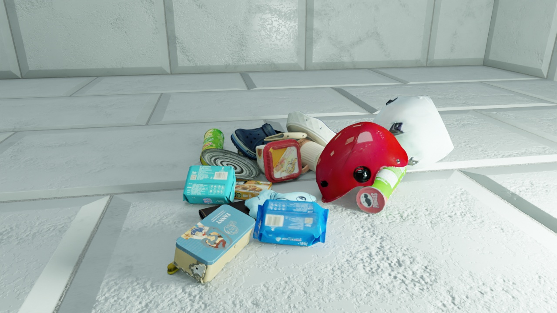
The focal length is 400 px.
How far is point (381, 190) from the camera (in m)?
1.005
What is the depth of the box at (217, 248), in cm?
78.6
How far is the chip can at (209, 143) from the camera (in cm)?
130.7
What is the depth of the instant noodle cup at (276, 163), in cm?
116.8
